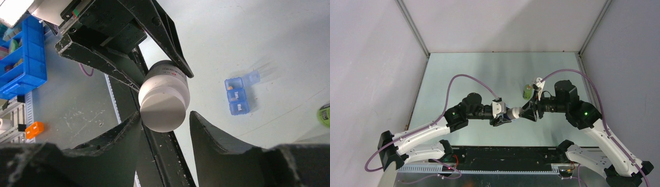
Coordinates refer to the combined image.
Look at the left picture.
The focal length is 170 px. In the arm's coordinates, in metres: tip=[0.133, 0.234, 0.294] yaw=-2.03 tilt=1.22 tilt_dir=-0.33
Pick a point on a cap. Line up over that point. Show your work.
Cap: pixel (163, 113)
Where the gripper would land: (166, 113)
Offset right in the image ≈ 0.002 m
Offset up in the image ≈ -0.001 m
Image right, in the arm's axes = (cos(yaw), sin(yaw)) = (cos(-2.03), sin(-2.03)) = (-0.443, -0.896)
Image up, in the arm's axes = (-sin(yaw), cos(yaw)) = (0.896, -0.443)
Move = offset right × image right + offset up × image up = 0.002 × (-0.443, -0.896) + (-0.001) × (0.896, -0.443) = (-0.002, -0.001) m
Goal = tip + move = (0.133, 0.234) + (-0.002, -0.001) = (0.131, 0.233) m
Distance to move = √((-0.002)² + (-0.001)²) = 0.002 m
Lined up to begin with (within 0.02 m)? 0.002 < 0.02, so yes
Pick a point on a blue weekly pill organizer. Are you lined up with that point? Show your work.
Blue weekly pill organizer: pixel (238, 95)
Where the gripper would land: (166, 113)
Offset right in the image ≈ 0.085 m
Offset up in the image ≈ 0.085 m
Image right, in the arm's axes = (cos(yaw), sin(yaw)) = (cos(-2.03), sin(-2.03)) = (-0.443, -0.896)
Image up, in the arm's axes = (-sin(yaw), cos(yaw)) = (0.896, -0.443)
Move = offset right × image right + offset up × image up = 0.085 × (-0.443, -0.896) + 0.085 × (0.896, -0.443) = (0.039, -0.114) m
Goal = tip + move = (0.133, 0.234) + (0.039, -0.114) = (0.172, 0.120) m
Distance to move = √(0.039² + (-0.114)²) = 0.120 m
Lined up (within 0.02 m)? 0.120 ≥ 0.02, so no
